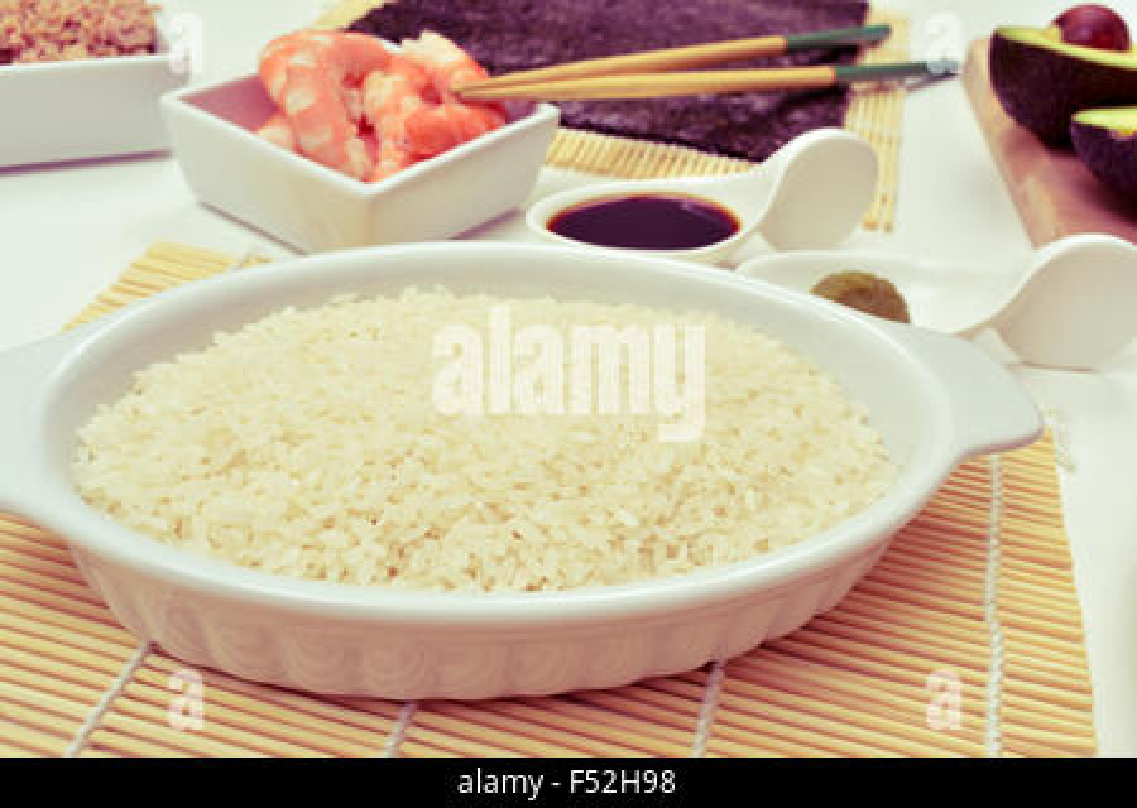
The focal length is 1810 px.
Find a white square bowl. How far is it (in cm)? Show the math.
Pixel: (344, 198)
Endpoints: (178, 157), (531, 188)
Apparent span = sqrt((531 - 178)**2 + (188 - 157)**2) = 354 px
True span ~ 11.6 cm
Distance from the camera = focal length * true span / apparent span = 1810 * 11.6 / 354 = 59.3 cm
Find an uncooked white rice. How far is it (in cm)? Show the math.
Pixel: (468, 481)
Endpoints: (82, 443), (893, 473)
Apparent span = sqrt((893 - 82)**2 + (473 - 443)**2) = 812 px
True span ~ 19.4 cm
Distance from the camera = focal length * true span / apparent span = 1810 * 19.4 / 812 = 43.2 cm
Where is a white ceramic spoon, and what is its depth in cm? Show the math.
Pixel: (756, 198)
Endpoints: (526, 223), (875, 183)
Apparent span = sqrt((875 - 526)**2 + (223 - 183)**2) = 351 px
True span ~ 11.7 cm
Distance from the camera = focal length * true span / apparent span = 1810 * 11.7 / 351 = 60.3 cm
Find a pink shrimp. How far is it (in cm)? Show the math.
Pixel: (324, 92)
Endpoints: (306, 31), (349, 175)
Apparent span = sqrt((349 - 306)**2 + (175 - 31)**2) = 150 px
True span ~ 4.9 cm
Distance from the camera = focal length * true span / apparent span = 1810 * 4.9 / 150 = 59.1 cm
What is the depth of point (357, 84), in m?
0.617
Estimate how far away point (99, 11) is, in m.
0.648
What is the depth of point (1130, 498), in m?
0.513
